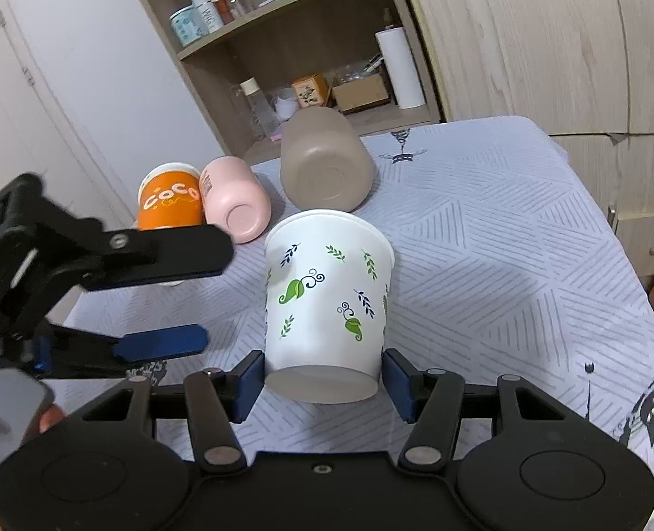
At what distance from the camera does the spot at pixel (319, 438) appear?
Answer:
154 mm
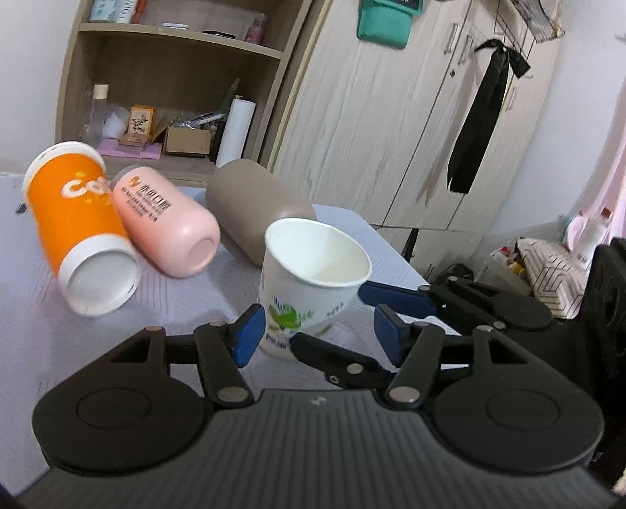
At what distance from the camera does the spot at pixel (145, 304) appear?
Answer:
183 mm
